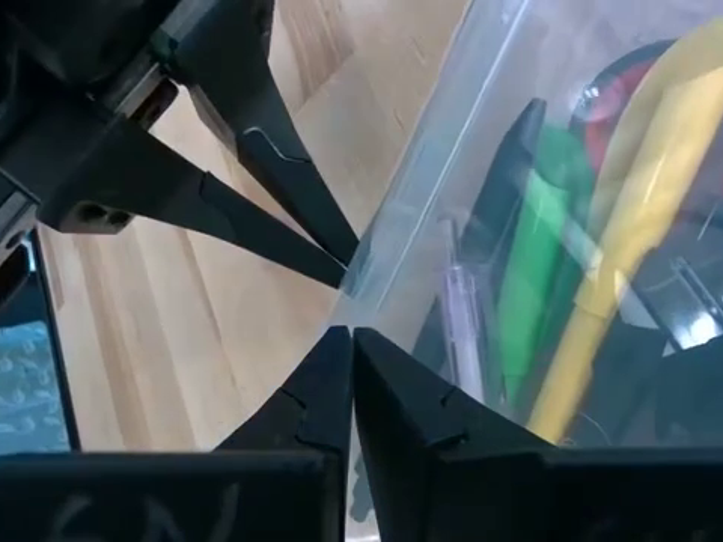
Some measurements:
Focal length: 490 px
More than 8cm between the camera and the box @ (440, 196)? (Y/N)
Y
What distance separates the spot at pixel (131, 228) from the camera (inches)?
10.6
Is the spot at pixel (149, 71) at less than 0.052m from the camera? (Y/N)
N
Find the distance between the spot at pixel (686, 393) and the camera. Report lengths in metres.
0.108
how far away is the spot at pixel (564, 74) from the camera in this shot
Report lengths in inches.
4.8
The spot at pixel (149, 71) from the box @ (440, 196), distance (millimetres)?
78
